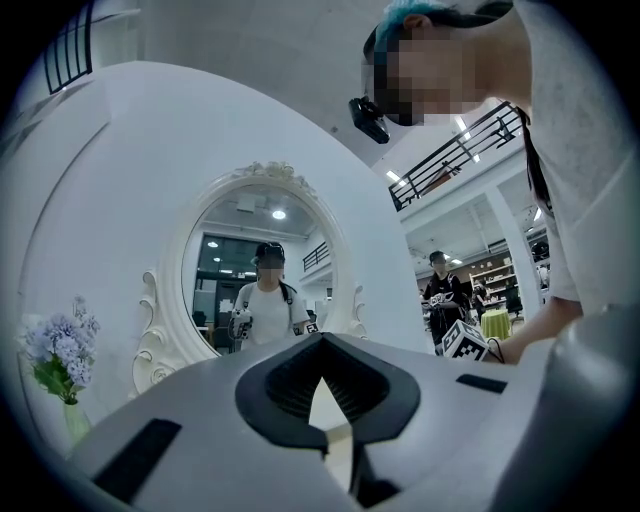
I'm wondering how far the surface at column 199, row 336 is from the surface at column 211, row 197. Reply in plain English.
Somewhere around 14.4 inches.
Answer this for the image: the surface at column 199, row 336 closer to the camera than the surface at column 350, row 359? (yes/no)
no
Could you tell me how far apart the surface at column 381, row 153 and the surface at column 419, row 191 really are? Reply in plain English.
About 71.1 inches apart.
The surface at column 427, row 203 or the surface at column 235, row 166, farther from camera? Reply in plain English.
The surface at column 427, row 203 is the more distant one.
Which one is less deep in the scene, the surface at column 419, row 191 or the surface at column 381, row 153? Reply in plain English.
It looks like the surface at column 419, row 191 is nearer.
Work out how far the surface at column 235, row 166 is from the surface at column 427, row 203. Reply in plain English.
~111.0 inches
